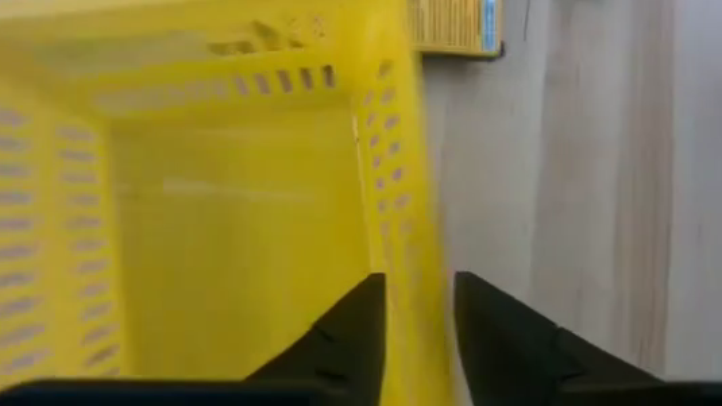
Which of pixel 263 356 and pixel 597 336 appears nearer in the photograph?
pixel 263 356

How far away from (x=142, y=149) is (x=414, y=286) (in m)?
0.110

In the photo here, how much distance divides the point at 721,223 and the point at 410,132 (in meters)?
0.200

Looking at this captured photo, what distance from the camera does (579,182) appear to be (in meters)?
0.195

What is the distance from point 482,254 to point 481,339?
104mm

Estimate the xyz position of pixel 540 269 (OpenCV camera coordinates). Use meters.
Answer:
(0.080, 0.029, 0.189)

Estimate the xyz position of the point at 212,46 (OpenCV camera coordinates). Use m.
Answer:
(-0.040, -0.043, 0.122)

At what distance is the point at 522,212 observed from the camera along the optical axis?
0.188 metres

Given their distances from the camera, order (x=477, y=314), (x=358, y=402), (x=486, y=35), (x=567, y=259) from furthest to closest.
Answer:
(x=567, y=259) > (x=486, y=35) > (x=477, y=314) > (x=358, y=402)

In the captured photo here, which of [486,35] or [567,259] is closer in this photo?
[486,35]

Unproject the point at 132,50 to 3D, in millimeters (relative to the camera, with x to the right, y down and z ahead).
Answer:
(-60, -40, 119)

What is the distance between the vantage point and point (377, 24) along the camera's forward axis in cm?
11.6

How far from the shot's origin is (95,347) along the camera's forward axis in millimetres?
144

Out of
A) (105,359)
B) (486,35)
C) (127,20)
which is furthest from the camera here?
(486,35)

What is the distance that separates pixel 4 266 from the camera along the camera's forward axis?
11.7cm

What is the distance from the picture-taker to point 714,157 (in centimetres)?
21.1

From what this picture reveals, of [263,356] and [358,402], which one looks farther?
[263,356]

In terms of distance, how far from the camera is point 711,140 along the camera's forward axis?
21.1 centimetres

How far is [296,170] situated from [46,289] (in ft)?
0.274

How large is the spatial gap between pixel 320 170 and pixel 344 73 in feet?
0.121

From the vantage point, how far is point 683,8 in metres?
0.212

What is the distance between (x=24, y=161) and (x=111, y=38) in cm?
4.5

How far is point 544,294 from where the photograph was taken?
0.188m
